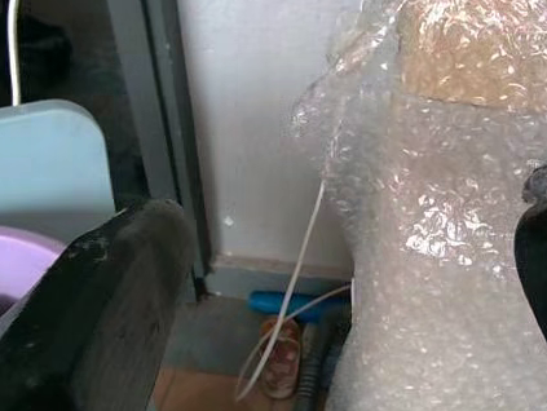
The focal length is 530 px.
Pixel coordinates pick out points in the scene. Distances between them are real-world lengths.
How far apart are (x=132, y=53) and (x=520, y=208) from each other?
680mm

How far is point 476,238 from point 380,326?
3.15 inches

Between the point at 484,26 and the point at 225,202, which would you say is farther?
the point at 225,202

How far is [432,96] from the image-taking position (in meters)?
0.20

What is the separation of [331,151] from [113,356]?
196mm

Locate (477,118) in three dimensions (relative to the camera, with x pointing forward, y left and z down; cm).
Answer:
(19.5, -8.0, -3.4)

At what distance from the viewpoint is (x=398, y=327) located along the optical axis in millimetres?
265

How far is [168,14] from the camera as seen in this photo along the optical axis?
0.75 metres

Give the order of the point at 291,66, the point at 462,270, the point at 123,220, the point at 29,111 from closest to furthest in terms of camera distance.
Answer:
the point at 123,220, the point at 462,270, the point at 29,111, the point at 291,66

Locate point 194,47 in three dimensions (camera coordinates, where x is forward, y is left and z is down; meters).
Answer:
(0.809, 0.119, -0.243)

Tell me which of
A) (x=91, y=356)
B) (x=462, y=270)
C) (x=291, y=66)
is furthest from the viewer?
(x=291, y=66)

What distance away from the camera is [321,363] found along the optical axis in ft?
3.08

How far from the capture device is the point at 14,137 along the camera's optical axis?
43.9 cm

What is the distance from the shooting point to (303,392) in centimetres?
91.9

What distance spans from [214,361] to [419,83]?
85.7 centimetres

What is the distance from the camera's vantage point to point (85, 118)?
459 mm

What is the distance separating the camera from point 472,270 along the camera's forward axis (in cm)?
22.8

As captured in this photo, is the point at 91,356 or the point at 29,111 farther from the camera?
the point at 29,111

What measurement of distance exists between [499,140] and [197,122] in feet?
2.40

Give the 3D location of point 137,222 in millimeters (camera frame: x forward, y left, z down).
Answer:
(88, 22, 3)

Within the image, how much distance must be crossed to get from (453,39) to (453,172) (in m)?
0.05

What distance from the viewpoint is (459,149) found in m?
0.20
